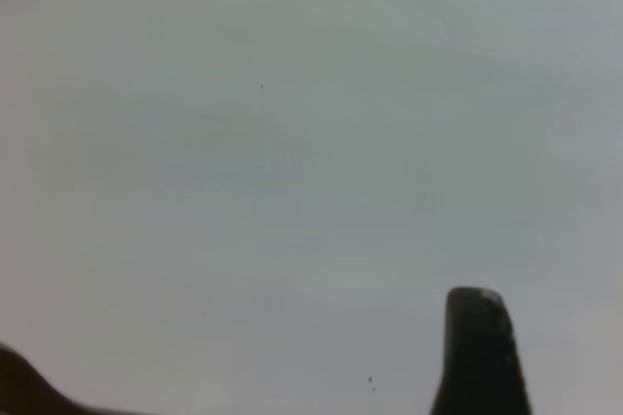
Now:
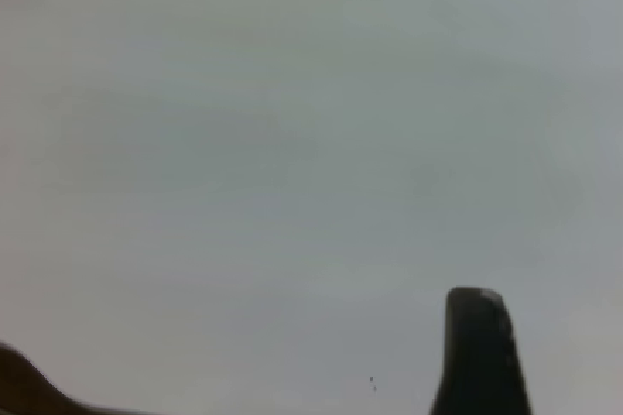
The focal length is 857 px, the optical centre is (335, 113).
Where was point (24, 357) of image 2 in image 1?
[22, 357]
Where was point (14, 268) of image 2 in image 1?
[13, 269]
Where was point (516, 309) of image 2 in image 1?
[515, 308]
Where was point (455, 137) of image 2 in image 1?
[454, 137]
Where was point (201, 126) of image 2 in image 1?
[199, 126]
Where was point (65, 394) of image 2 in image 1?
[63, 394]
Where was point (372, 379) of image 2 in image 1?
[370, 379]
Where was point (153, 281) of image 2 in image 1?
[151, 281]
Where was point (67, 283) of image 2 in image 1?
[65, 283]
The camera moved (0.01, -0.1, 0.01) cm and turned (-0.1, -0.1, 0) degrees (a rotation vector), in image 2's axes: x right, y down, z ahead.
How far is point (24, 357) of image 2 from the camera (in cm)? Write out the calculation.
In image 1: (22, 357)
Lens distortion: small
Without the rotation = (22, 357) rotated by (0.1, 0.1, 0) degrees = (24, 355)
Shift in y = 355 - 357 = -2 px, too small to triangulate
Estimated depth: about 44.8 cm
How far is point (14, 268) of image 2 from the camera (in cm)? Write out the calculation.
In image 1: (13, 269)
Lens distortion: small
Without the rotation = (13, 269) rotated by (0.1, 0.1, 0) degrees = (15, 267)
Shift in x = 15 - 14 = 1 px, too small to triangulate
Estimated depth: about 47.0 cm
